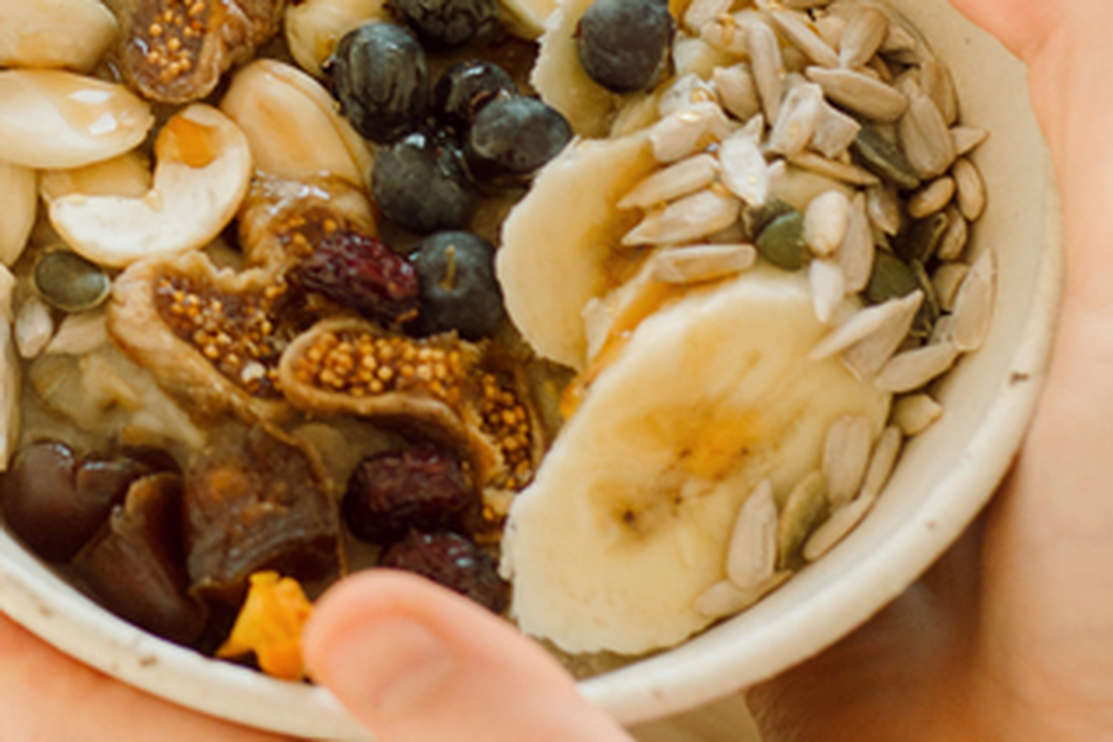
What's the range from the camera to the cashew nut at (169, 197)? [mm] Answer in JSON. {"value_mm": 481}
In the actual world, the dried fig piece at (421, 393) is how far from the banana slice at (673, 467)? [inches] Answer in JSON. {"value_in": 1.2}
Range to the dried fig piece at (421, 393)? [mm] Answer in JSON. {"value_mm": 468}
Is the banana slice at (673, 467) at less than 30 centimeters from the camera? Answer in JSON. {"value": false}
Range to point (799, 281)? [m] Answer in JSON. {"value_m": 0.465}
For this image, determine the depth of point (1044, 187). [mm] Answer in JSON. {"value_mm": 460}
